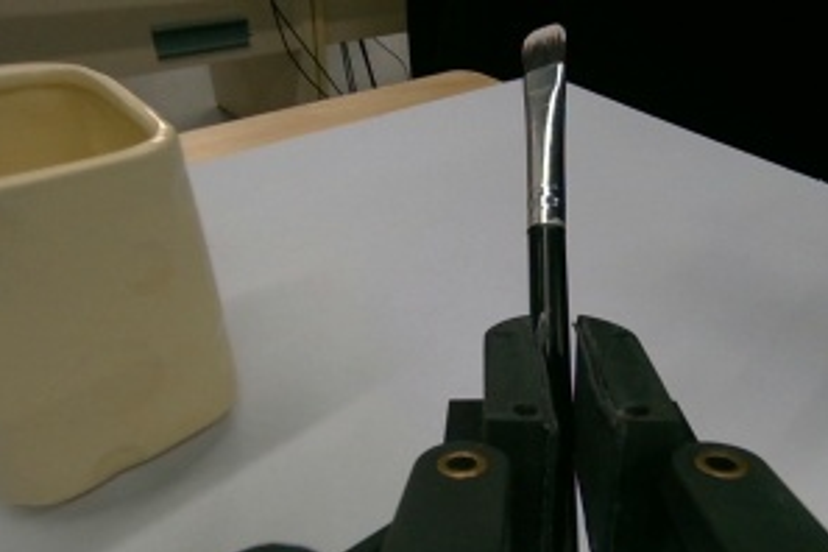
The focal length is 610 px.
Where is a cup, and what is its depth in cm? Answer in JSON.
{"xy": [43, 280], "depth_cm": 14.9}
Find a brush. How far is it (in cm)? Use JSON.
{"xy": [545, 182], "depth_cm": 10.2}
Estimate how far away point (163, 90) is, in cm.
200.2
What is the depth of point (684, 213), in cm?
38.9
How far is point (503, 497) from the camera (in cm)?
6.5
